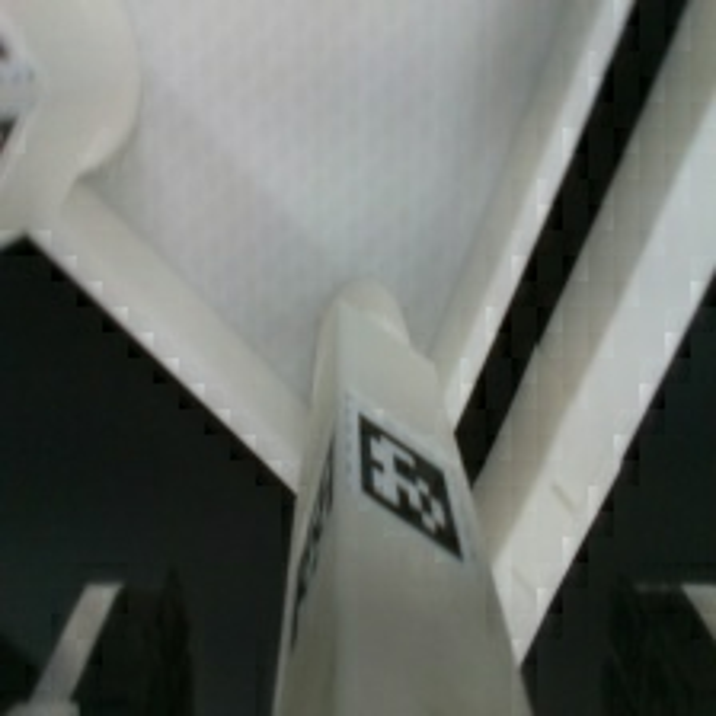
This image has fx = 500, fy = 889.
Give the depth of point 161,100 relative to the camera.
about 0.165 m
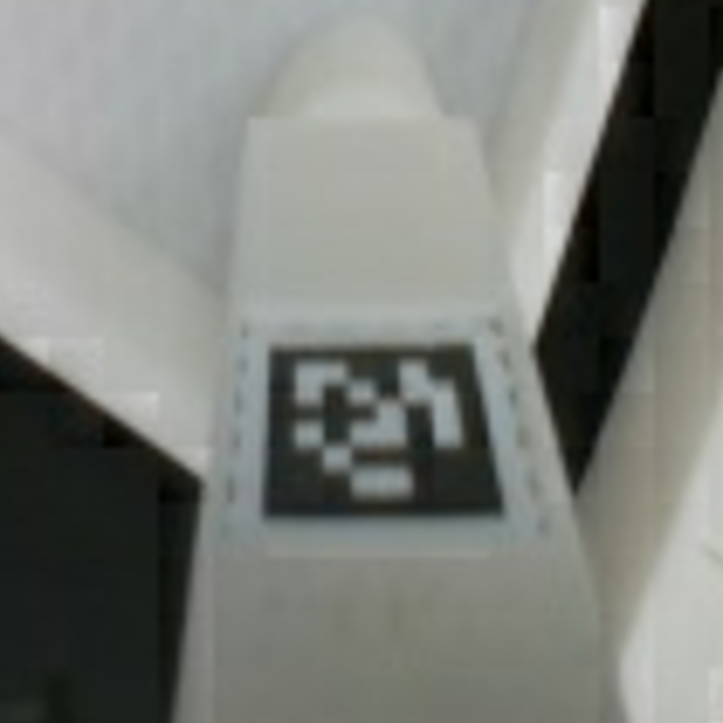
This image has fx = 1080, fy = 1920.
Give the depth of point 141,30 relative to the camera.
about 0.179 m
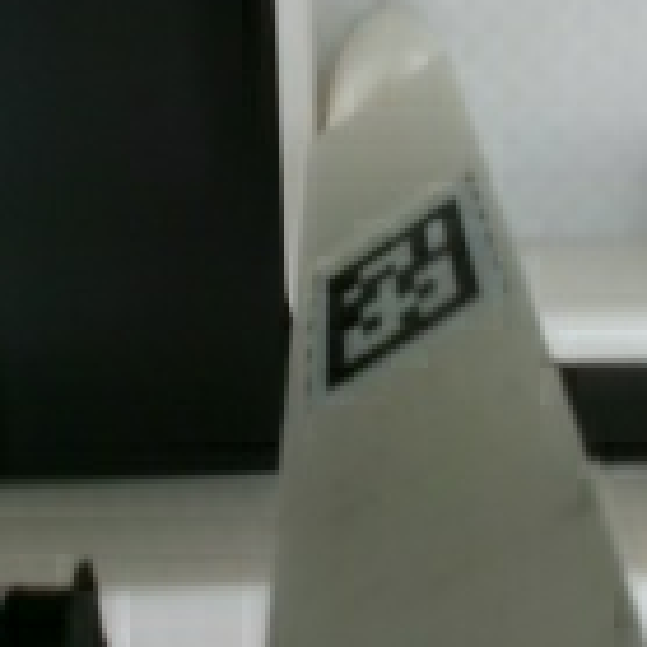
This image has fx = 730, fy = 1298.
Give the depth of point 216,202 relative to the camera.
about 0.196 m
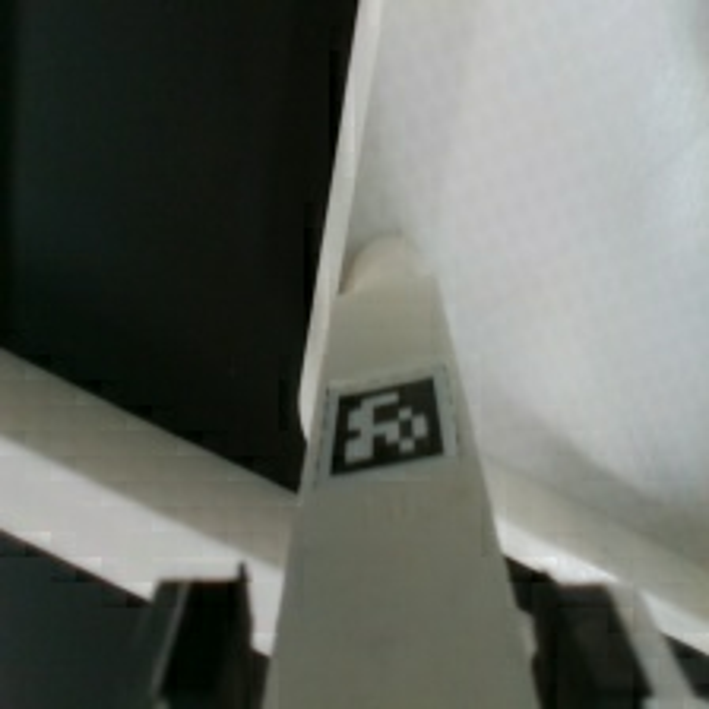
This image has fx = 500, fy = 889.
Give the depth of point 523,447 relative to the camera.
about 0.193 m
